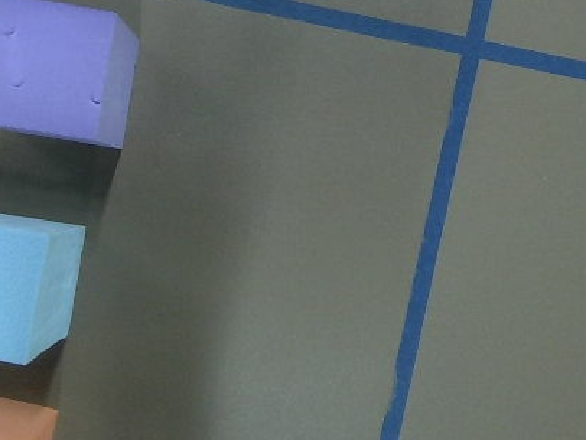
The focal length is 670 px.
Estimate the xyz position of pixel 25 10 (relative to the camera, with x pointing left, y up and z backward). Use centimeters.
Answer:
(12.3, 9.6, -29.5)

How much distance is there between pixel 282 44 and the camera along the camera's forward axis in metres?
0.36

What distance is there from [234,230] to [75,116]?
0.11 metres

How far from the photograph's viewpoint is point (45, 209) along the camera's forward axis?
14.13 inches

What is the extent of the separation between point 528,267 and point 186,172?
19.4cm

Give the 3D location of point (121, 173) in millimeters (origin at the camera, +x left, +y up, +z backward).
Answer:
(94, 25, -360)

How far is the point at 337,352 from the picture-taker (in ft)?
1.22

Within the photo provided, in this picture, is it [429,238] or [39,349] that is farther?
[429,238]

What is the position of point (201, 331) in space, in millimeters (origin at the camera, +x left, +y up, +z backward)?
(50, -61, -367)

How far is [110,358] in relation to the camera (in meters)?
0.36

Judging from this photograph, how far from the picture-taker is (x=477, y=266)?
372 millimetres

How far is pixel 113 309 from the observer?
1.194 feet

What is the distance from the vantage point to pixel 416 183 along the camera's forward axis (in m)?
0.37

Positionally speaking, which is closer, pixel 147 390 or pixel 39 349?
pixel 39 349

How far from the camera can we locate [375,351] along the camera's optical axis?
372mm

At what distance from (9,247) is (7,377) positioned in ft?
0.34

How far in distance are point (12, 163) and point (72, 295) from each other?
3.12 inches

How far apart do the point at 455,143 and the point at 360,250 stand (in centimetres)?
7.9

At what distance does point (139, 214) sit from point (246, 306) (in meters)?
0.08

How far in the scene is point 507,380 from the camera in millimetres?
376
